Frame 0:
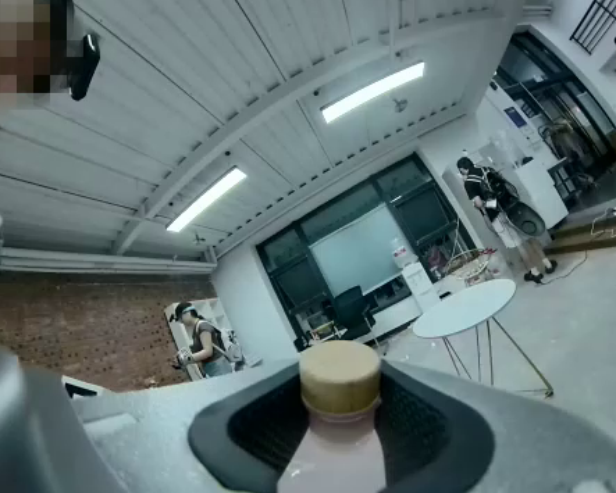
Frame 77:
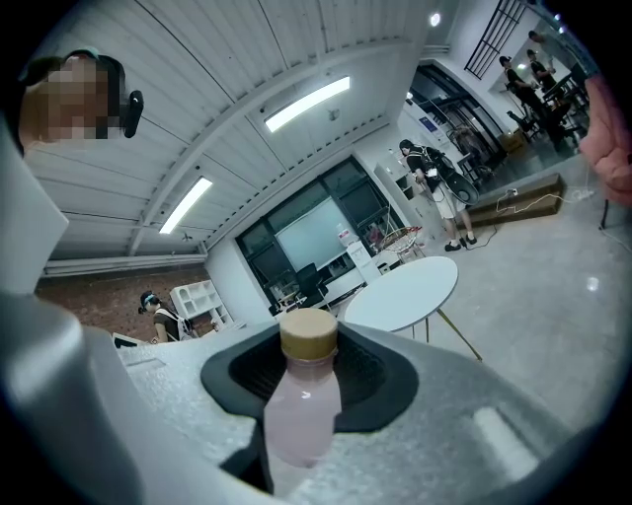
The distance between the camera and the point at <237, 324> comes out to 2.84 m.
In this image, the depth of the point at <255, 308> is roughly 3.31 m.
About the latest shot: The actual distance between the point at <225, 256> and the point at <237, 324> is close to 1.67 m.
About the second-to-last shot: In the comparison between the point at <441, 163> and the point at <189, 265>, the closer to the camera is the point at <441, 163>.
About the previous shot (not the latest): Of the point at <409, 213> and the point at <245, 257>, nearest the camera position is the point at <409, 213>.
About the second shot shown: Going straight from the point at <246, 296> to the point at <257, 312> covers 0.48 m.
